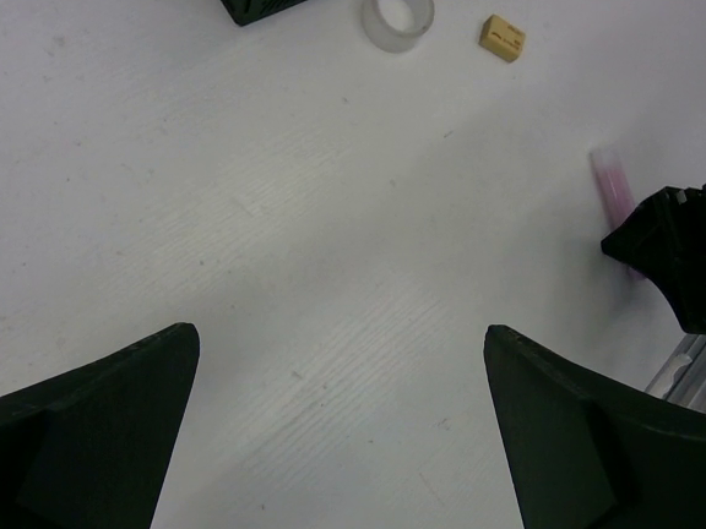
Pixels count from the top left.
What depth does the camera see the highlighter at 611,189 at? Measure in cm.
40.4
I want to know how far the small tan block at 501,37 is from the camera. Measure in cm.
36.8
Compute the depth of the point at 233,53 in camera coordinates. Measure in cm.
30.1
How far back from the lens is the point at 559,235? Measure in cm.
38.1
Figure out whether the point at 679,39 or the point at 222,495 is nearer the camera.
point at 222,495
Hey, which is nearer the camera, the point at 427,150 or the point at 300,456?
point at 300,456
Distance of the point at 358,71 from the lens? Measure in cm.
33.2
